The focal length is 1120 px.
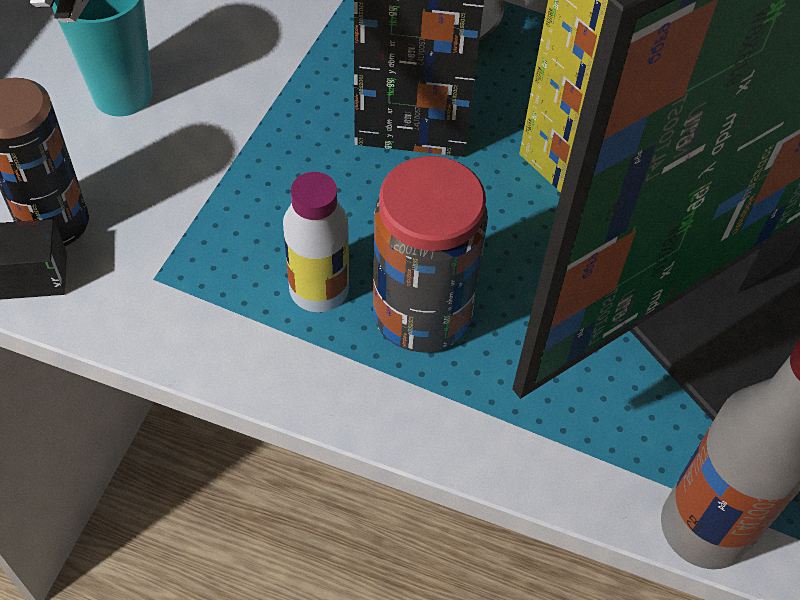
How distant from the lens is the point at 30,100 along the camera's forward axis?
0.736m

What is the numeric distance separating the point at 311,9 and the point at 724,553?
1.886ft

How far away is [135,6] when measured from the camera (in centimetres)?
81.9

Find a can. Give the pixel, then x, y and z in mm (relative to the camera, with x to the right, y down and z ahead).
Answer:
(37, 161), at (-244, -93, 750)

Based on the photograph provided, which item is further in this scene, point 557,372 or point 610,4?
point 557,372

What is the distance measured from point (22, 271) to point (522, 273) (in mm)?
360

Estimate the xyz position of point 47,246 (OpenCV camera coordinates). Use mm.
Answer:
(-247, -37, 782)

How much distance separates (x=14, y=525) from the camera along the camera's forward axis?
1.353 meters

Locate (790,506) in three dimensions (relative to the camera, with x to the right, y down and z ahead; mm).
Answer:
(259, 137, 741)

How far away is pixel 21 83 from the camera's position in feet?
2.439

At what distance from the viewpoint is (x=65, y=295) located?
813 mm

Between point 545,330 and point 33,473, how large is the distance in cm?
93.5

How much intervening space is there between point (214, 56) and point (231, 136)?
9.1cm

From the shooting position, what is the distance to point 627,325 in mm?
688

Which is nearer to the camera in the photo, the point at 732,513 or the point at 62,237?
the point at 732,513

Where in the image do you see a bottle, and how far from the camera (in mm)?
[316, 244], 742 mm

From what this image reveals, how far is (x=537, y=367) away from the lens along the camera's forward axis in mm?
647

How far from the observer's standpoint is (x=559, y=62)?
78.8 centimetres

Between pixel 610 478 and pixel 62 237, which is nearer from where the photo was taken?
pixel 610 478
